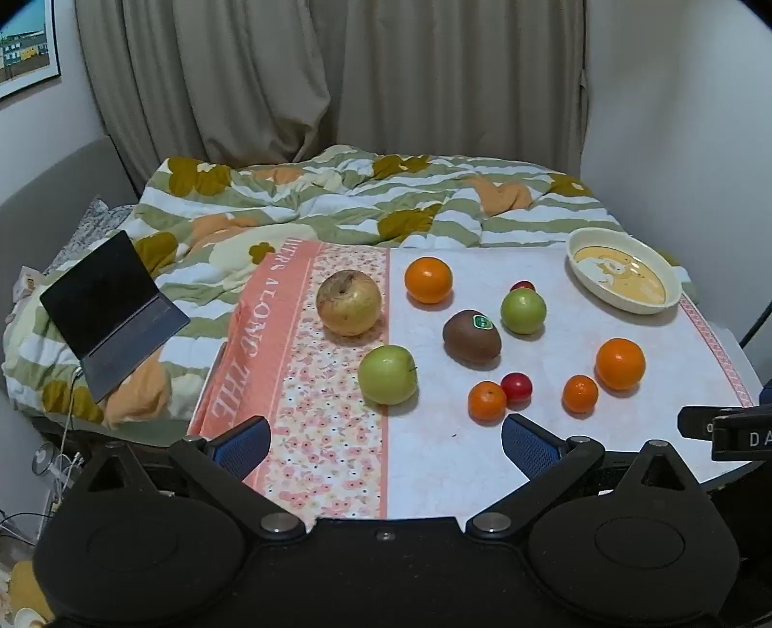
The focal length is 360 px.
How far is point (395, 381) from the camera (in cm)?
31.6
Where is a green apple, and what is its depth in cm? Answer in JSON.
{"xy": [387, 374], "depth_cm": 31.6}
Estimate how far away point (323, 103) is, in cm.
116.2
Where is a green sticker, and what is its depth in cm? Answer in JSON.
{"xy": [481, 321], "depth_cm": 35.9}
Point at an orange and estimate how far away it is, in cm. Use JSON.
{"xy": [427, 276], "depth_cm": 41.5}
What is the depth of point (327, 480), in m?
0.29
